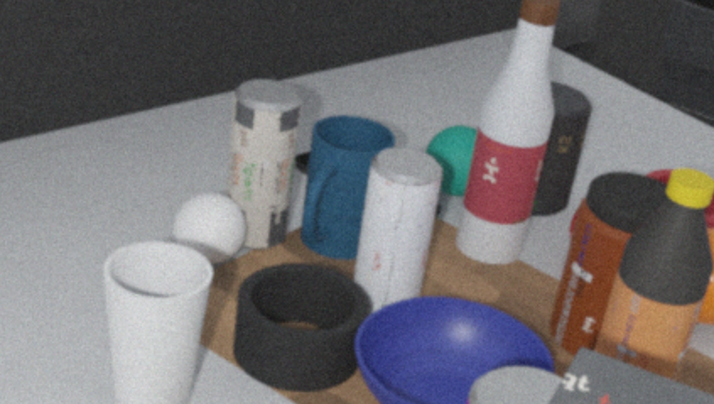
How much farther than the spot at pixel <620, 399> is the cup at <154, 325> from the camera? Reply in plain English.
The distance from the camera to the cup at <154, 325> exceeds that to the spot at pixel <620, 399> by 184 mm.

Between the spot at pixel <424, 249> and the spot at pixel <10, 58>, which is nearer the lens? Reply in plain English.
Between the spot at pixel <10, 58> and the spot at pixel <424, 249>, the one closer to the camera is the spot at pixel <424, 249>.

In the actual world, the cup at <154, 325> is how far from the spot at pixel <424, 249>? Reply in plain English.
The segment joining the cup at <154, 325> and the spot at pixel <424, 249> has a length of 237 mm.

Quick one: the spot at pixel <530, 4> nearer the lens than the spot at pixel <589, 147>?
Yes.

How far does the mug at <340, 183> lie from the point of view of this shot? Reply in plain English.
The mug at <340, 183> appears at a camera distance of 983 mm.

